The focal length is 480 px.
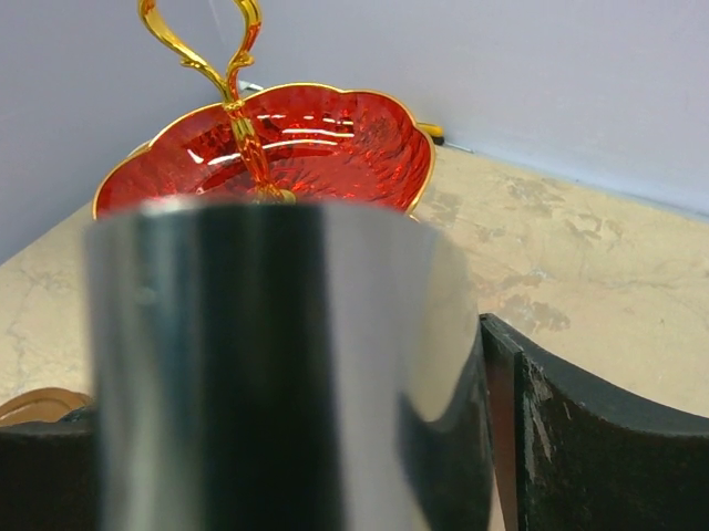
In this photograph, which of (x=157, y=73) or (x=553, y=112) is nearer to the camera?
(x=553, y=112)

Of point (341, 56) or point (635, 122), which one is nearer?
point (635, 122)

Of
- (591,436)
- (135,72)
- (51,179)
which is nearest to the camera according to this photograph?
(591,436)

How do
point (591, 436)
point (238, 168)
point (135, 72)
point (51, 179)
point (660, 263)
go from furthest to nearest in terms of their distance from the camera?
point (135, 72) → point (51, 179) → point (660, 263) → point (238, 168) → point (591, 436)

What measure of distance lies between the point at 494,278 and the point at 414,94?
0.299 m

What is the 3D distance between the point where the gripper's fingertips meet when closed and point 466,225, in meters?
0.393

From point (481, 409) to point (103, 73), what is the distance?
718 millimetres

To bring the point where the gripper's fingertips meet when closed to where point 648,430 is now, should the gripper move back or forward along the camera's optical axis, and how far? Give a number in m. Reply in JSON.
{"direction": "back", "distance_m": 0.095}

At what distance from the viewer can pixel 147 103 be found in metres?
0.722

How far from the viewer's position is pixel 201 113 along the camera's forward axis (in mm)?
268

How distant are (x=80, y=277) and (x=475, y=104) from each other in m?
0.510

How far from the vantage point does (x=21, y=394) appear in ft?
1.530

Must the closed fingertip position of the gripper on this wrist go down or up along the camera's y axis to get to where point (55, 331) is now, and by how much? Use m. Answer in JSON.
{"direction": "down", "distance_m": 0.051}

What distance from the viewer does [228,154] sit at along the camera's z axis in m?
0.263

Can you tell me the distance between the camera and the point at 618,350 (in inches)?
15.57

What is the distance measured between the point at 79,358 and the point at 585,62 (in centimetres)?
59.1

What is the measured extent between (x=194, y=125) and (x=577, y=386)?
0.792 ft

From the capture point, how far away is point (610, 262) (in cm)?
45.7

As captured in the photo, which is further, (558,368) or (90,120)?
(90,120)

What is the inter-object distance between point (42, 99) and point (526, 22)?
1.895 ft

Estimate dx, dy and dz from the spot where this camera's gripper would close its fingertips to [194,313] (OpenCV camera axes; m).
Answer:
(-0.030, -0.010, -0.076)

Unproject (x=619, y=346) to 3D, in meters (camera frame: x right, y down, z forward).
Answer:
(0.227, 0.070, 0.397)

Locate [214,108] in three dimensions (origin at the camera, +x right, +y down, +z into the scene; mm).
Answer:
(-77, -86, 269)

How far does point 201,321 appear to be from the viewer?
7.3cm

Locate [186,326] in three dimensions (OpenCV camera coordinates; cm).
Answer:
(-2.5, 0.9, 7.3)

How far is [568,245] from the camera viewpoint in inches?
18.90

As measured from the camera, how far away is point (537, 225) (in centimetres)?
50.4
